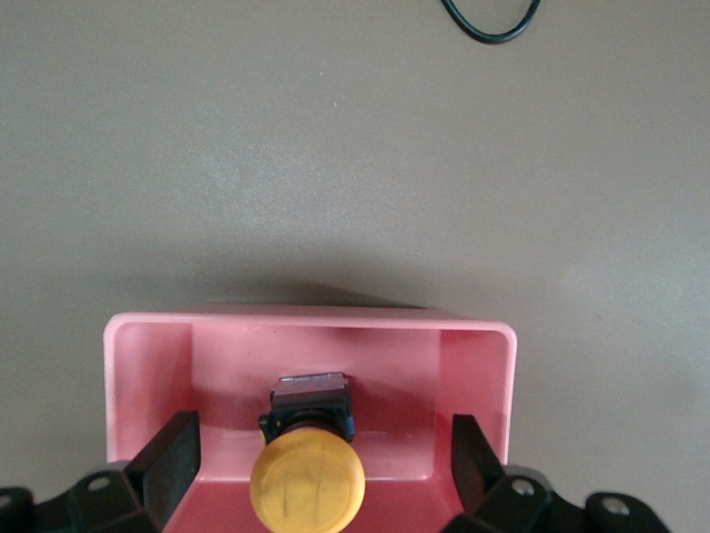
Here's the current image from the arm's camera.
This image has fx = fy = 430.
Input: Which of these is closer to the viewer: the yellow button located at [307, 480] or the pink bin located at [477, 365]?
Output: The yellow button.
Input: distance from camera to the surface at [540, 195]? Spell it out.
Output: Twenty-two centimetres.
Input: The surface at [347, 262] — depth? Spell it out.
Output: Twenty-two centimetres.
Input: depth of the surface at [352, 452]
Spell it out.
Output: Fourteen centimetres.
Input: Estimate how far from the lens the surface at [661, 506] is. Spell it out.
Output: Twenty-four centimetres.
